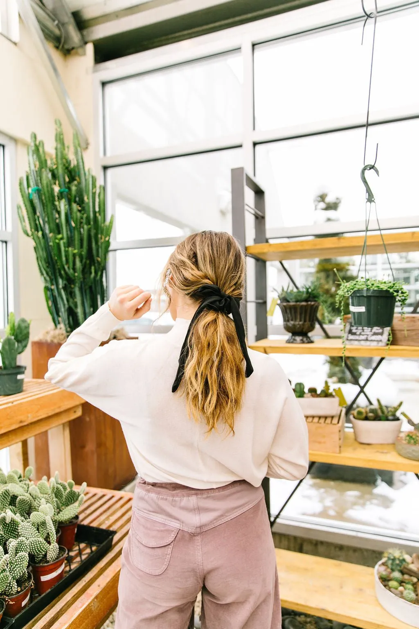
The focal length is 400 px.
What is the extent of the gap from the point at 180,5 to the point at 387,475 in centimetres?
303

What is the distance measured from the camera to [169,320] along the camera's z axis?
9.20 feet

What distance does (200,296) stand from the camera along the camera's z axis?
95 cm

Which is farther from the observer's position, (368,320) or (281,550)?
(281,550)

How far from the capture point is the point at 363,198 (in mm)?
2268

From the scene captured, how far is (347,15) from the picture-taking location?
2215 millimetres

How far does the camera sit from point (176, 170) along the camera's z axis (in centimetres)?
274

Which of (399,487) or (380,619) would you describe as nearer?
(380,619)

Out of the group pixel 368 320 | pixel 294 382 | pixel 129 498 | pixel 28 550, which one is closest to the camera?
pixel 28 550

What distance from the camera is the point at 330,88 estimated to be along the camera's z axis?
236cm

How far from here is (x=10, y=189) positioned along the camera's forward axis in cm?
247

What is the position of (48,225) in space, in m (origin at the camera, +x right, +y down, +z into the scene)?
(-0.88, -0.49, 2.22)

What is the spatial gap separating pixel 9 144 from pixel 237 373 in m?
2.31

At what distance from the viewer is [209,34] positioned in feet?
8.39

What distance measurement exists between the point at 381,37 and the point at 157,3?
4.48 ft

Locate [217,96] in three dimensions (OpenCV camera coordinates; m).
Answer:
(0.05, -1.41, 2.61)

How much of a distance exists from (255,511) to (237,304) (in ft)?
1.76

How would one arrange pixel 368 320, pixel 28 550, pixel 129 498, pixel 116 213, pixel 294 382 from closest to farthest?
pixel 28 550, pixel 368 320, pixel 129 498, pixel 294 382, pixel 116 213

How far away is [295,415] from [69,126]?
268 cm

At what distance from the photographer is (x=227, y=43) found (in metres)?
2.50

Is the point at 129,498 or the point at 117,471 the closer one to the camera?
the point at 129,498

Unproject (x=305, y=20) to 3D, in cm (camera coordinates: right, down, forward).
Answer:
(55, -169, 231)

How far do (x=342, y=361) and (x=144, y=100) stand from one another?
2.21 m
